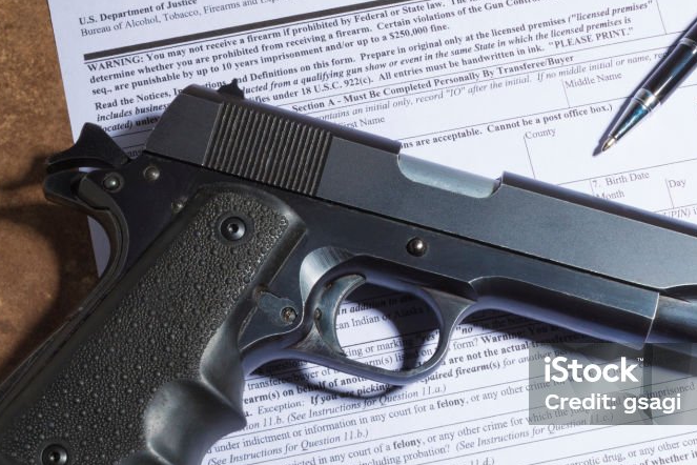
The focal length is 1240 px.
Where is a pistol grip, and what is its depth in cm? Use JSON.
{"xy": [134, 382], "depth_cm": 33.0}
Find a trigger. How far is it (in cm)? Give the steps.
Pixel: (332, 309)
Opposite edges: (327, 349), (343, 276)
Size in pixels = √((343 − 327)² + (349 − 276)²) = 75 px
Actual size ≈ 2.2 cm
Depth = focal length × actual size ÷ size in pixels = 1240 × 2.2 ÷ 75 = 36.4 cm
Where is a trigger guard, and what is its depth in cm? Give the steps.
Pixel: (336, 356)
Opposite edges: (293, 347), (464, 317)
Size in pixels = √((464 − 293)² + (347 − 317)²) = 174 px
Actual size ≈ 5.0 cm
Depth = focal length × actual size ÷ size in pixels = 1240 × 5.0 ÷ 174 = 35.6 cm
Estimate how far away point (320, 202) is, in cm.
34.9
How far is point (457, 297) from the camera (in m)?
0.36
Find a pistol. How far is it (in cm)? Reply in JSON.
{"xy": [283, 284], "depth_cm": 34.5}
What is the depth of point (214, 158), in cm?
34.9
